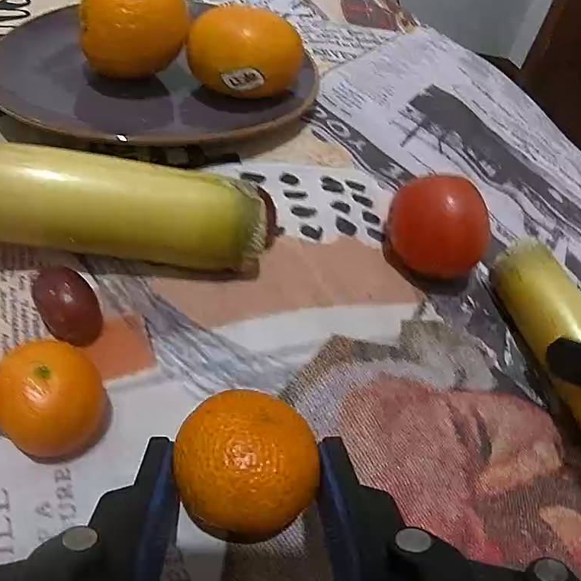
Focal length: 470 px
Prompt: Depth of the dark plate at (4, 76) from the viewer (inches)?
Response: Approximately 7.7 inches

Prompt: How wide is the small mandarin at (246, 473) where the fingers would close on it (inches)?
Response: Approximately 1.3 inches

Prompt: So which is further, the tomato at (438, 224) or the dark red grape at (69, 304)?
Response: The tomato

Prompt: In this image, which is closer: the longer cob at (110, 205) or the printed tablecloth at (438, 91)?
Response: The longer cob

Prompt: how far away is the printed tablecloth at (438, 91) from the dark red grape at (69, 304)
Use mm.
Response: Approximately 298 millimeters

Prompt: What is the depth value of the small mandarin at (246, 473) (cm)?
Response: Approximately 9.8 centimeters

